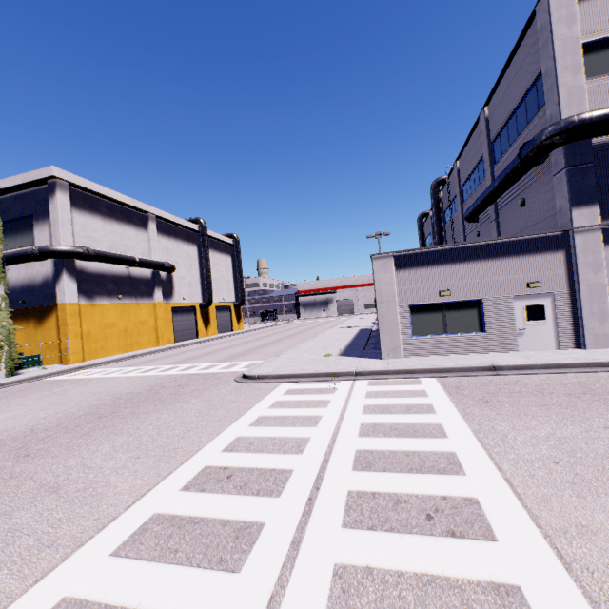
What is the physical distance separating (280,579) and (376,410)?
5.47 metres

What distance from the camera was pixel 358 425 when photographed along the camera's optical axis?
293 inches

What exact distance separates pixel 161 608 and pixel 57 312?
2915 centimetres

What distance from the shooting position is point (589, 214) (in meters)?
12.2

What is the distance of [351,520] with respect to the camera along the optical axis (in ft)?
13.8

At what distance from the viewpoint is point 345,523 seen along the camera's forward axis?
4.14m

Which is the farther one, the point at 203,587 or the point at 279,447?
the point at 279,447

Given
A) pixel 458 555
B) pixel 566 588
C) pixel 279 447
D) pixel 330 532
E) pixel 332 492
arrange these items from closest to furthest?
pixel 566 588 → pixel 458 555 → pixel 330 532 → pixel 332 492 → pixel 279 447

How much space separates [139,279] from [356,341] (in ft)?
79.8

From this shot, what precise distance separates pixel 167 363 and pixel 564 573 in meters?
22.1

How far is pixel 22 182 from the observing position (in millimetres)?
24672

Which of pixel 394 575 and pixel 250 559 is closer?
pixel 394 575

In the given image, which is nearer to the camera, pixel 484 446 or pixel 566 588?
pixel 566 588

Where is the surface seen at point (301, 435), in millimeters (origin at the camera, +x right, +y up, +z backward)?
(-79, -3087, -7184)

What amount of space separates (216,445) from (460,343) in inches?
443

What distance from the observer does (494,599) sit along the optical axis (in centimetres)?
294

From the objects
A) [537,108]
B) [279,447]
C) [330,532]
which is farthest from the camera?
[537,108]

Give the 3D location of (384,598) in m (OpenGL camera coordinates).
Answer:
(0.81, -2.94, -3.05)

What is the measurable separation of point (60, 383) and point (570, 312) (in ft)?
84.3

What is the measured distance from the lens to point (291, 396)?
10508 mm

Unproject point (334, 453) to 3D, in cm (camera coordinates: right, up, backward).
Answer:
(61, -301, -615)

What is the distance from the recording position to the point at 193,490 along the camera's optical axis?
5.29 meters

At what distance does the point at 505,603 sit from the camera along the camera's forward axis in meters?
2.89
